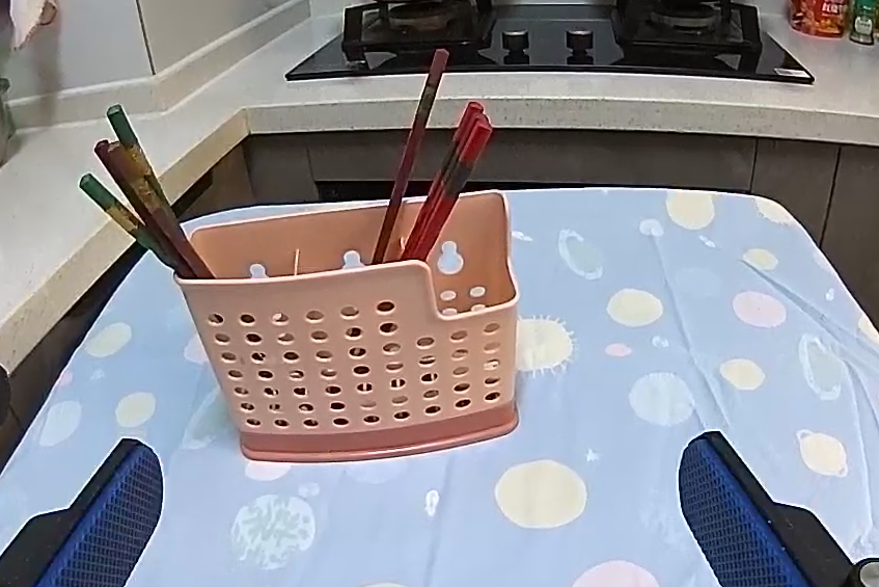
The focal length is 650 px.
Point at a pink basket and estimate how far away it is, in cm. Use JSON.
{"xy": [334, 357], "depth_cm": 35.6}
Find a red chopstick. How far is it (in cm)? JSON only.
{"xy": [461, 170], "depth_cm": 30.0}
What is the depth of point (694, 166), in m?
0.760
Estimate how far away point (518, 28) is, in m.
1.031
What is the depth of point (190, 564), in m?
0.337
